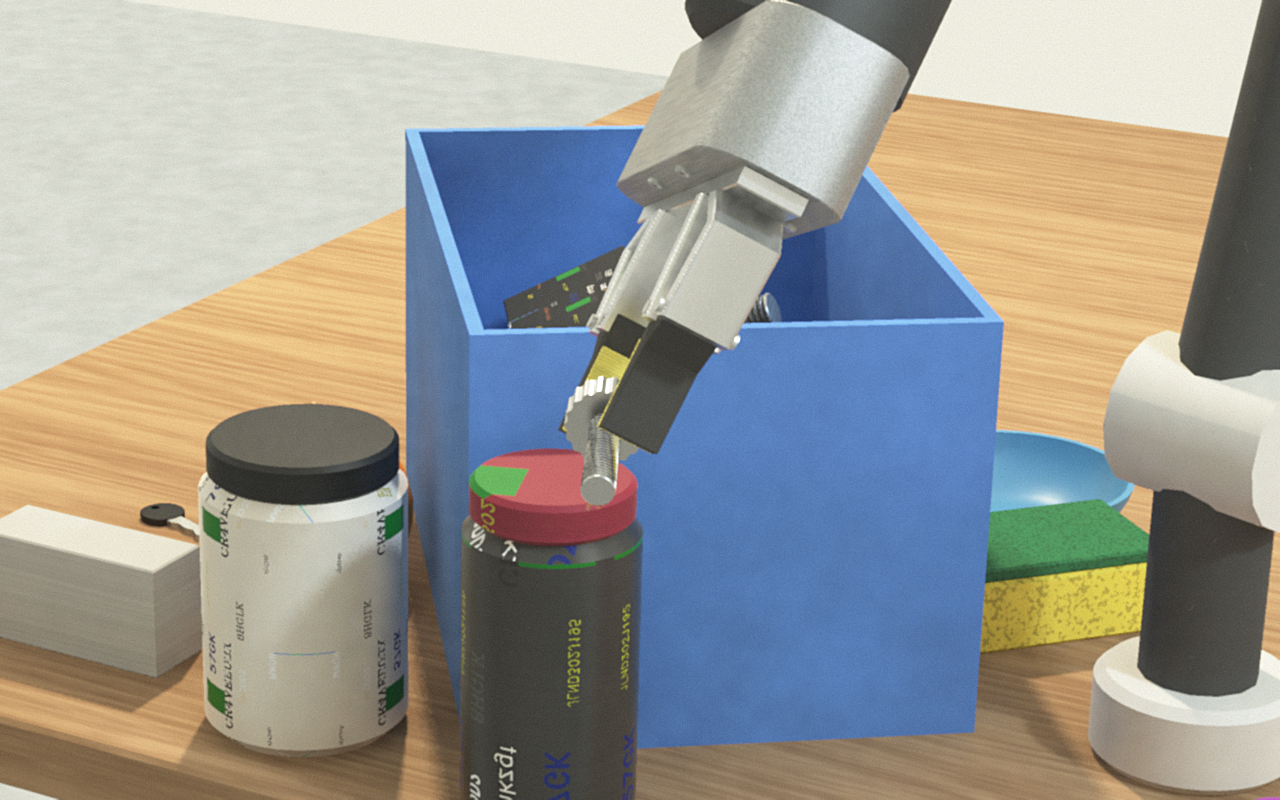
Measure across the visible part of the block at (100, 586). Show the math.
Real size ≈ 5.5 cm
Edge pixels: (83, 658), (115, 526)
Apparent size = √((115 - 83)² + (658 - 526)²) = 136 px
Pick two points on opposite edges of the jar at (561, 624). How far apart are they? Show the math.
Real size ≈ 6.3 cm
Edge pixels: (461, 624), (640, 625)
Apparent size = √((640 - 461)² + (625 - 624)²) = 179 px
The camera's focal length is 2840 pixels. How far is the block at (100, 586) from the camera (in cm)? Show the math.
Depth = focal length × real size / apparent size = 2840 × 5.5 / 136 = 114.9 cm
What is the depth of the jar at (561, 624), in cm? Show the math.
Depth = focal length × real size / apparent size = 2840 × 6.3 / 179 = 100.0 cm
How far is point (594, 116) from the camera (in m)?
5.811
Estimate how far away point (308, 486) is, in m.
1.042
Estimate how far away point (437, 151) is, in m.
1.308
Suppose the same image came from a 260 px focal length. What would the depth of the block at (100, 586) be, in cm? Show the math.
Depth = focal length × real size / apparent size = 260 × 5.5 / 136 = 10.5 cm
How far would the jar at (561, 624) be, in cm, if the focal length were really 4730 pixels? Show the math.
Depth = focal length × real size / apparent size = 4730 × 6.3 / 179 = 166.5 cm
